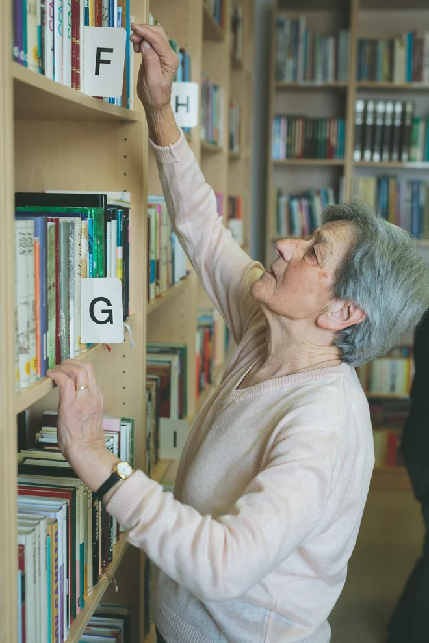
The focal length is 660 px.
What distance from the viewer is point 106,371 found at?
1.49m

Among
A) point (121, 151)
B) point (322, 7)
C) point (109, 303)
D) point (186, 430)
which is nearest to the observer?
point (109, 303)

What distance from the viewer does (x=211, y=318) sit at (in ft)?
9.14

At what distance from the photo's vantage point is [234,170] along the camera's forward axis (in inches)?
143

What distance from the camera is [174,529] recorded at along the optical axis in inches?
35.4

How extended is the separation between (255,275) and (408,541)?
2270mm

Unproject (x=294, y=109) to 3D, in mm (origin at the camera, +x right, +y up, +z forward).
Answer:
(488, 1299, 4074)

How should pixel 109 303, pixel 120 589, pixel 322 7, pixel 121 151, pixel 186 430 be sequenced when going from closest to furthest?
pixel 109 303 → pixel 121 151 → pixel 120 589 → pixel 186 430 → pixel 322 7

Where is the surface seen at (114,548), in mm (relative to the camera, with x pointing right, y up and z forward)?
(-209, -473, 1386)

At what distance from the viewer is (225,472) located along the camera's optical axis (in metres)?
1.18

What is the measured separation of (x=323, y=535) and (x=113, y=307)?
1.77ft

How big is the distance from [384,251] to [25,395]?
27.6 inches

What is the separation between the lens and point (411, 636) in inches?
88.8

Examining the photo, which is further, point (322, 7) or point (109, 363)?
point (322, 7)

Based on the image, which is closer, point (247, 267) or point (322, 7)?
point (247, 267)

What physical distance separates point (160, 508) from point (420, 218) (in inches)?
133

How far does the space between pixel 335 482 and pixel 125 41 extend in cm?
84

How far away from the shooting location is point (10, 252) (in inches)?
31.5

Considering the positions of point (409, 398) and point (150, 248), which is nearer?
point (150, 248)

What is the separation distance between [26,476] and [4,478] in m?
0.37

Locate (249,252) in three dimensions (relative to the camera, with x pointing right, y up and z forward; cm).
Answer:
(22, 43, 412)

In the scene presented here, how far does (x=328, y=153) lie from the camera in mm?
3871

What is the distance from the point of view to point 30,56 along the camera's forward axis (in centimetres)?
91
